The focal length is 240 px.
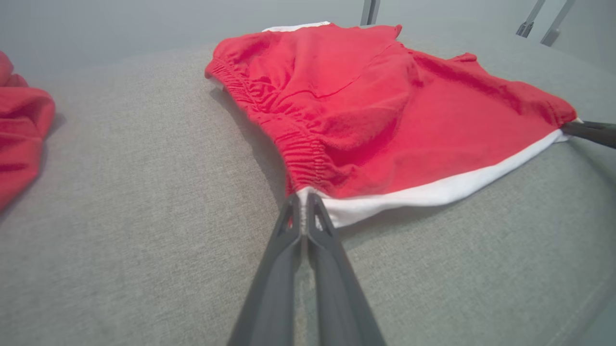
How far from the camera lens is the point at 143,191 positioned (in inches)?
5.77

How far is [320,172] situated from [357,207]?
27 mm

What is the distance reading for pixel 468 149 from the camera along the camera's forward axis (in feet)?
0.60

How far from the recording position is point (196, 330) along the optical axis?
0.353 feet

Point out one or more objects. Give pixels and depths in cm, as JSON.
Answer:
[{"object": "garment", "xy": [365, 120], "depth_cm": 15.5}]

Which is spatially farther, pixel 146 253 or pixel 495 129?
pixel 495 129

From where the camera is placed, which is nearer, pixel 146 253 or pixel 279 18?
pixel 146 253

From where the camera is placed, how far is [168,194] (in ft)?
0.48

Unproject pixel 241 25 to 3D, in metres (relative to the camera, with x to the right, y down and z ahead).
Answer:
(-0.168, -0.403, 0.592)

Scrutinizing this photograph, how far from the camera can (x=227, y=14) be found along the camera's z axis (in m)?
0.56

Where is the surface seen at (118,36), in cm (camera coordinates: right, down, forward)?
(-41.3, -32.3, 49.5)

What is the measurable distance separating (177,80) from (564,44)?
1.49 meters

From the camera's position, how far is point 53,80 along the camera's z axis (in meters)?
0.24

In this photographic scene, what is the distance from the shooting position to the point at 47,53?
456 millimetres

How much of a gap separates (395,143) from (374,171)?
4.2 centimetres

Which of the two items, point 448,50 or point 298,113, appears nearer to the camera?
point 298,113

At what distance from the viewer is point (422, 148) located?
0.593ft

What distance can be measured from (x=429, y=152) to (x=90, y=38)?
690 mm
